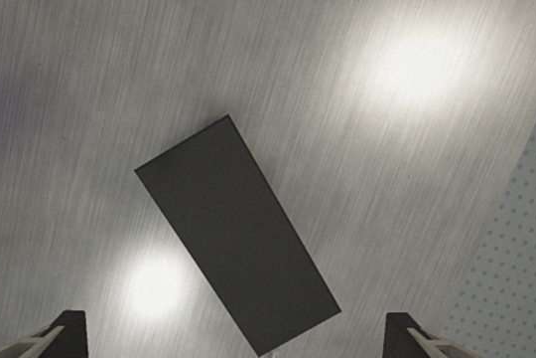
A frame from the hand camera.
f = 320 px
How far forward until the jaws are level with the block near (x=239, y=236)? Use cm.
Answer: 6.3 cm
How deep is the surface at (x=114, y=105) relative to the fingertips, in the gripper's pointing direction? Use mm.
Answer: 121 mm
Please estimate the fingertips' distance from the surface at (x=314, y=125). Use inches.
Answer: 6.1 in
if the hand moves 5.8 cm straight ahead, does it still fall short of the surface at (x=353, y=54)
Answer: yes
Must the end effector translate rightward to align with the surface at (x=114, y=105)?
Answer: no
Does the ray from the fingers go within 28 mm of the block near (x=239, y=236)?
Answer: yes
